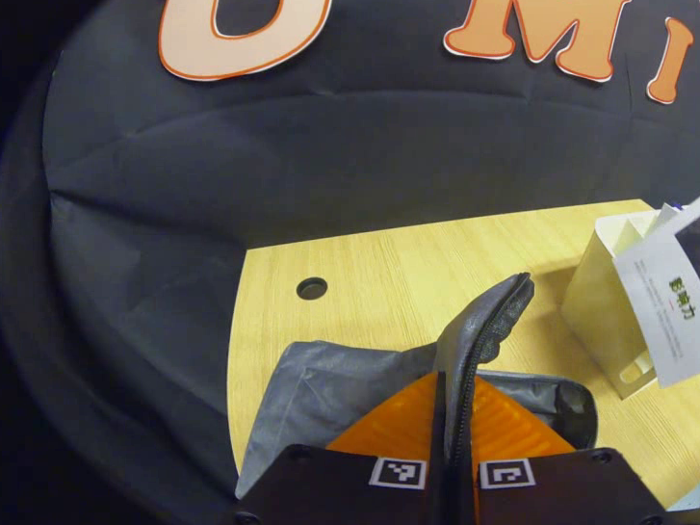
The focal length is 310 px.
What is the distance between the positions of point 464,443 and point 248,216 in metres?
0.587

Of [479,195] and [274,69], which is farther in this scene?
[479,195]

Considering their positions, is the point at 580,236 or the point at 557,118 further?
the point at 580,236

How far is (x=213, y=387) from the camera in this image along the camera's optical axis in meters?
0.797

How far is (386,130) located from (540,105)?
0.305 meters

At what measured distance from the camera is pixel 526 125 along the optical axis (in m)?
0.467

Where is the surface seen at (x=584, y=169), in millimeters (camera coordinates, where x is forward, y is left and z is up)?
(554, -552, 265)

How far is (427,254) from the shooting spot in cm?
59.3

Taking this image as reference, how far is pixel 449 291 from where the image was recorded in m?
0.516

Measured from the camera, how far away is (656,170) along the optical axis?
21.49 inches

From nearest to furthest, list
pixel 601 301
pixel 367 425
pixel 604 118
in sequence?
pixel 367 425 → pixel 601 301 → pixel 604 118

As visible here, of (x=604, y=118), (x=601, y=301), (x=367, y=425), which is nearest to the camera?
(x=367, y=425)

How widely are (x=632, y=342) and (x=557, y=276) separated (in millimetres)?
252

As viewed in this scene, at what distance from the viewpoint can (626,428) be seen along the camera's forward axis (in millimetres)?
243

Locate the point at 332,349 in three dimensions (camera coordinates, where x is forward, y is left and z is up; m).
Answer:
(0.405, 0.029, -0.131)

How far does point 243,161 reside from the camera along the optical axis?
1.617 feet

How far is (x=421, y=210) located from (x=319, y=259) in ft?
0.788

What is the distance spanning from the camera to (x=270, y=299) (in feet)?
1.838

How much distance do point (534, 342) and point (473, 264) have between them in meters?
0.213

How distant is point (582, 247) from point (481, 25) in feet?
1.854

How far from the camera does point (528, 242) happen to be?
1.898ft

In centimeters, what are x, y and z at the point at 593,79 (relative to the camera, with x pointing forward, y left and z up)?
(36.2, -44.3, 42.6)

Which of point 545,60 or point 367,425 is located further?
point 545,60
